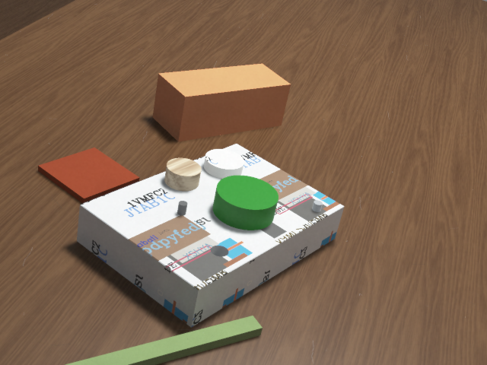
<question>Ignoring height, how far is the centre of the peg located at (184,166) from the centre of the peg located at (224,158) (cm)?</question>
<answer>4.4 centimeters</answer>
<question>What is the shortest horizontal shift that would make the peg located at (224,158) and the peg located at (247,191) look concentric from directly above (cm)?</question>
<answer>6.3 centimeters</answer>
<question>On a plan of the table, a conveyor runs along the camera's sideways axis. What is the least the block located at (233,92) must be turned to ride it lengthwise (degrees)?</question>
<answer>34 degrees</answer>
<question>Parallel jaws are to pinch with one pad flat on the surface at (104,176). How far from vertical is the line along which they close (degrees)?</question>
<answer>0 degrees</answer>
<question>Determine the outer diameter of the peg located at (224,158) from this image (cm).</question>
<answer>3.2 centimeters</answer>
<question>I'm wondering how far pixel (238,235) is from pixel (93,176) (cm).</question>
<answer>15.4 centimeters</answer>
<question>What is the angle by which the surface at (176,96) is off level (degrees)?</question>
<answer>90 degrees</answer>
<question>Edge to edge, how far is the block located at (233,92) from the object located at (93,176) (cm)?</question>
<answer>8.0 centimeters</answer>
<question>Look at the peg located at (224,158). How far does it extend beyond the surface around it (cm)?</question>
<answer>0.9 centimeters</answer>
